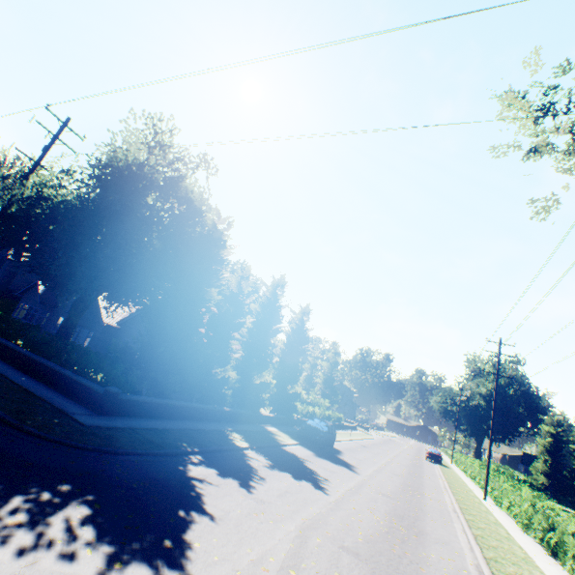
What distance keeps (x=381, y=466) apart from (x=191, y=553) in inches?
808

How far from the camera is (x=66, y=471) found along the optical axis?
6.46 m

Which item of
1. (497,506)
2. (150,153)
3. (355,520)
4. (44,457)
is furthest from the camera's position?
(497,506)

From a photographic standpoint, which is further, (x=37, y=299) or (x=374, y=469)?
(x=37, y=299)

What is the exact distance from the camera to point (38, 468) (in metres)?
6.21

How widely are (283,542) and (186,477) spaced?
312cm

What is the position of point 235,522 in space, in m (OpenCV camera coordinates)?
(-1.13, 5.07, 6.76)

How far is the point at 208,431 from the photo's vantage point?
46.2ft

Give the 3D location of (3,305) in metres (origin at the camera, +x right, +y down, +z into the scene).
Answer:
(-30.76, 1.98, 33.54)

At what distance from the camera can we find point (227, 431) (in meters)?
15.5

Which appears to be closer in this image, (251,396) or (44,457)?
(44,457)

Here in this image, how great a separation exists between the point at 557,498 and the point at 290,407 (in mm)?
45476

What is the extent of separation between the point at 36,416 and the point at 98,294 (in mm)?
12040

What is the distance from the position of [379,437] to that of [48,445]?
58399mm

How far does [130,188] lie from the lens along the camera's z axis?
1430cm

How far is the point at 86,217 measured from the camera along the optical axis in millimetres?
16233

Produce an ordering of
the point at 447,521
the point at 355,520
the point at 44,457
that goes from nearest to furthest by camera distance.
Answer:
1. the point at 44,457
2. the point at 355,520
3. the point at 447,521

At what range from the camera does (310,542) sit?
702 cm

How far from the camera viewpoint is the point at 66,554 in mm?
4258

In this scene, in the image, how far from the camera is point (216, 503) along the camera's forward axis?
741cm

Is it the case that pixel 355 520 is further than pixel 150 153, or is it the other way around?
pixel 150 153

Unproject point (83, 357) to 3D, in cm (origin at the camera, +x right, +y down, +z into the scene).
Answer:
(-876, 299, 1335)

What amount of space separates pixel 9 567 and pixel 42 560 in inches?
13.9
